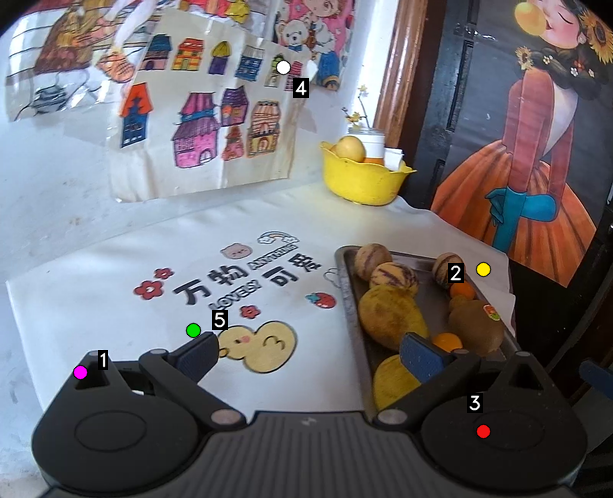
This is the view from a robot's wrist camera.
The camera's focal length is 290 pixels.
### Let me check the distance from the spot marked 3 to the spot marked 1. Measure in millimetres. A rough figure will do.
111 mm

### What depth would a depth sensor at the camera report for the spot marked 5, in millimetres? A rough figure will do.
226 mm

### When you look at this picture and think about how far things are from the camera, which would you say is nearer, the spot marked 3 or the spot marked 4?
the spot marked 3

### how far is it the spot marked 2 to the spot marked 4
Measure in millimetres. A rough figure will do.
510 mm

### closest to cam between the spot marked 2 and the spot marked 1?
the spot marked 1

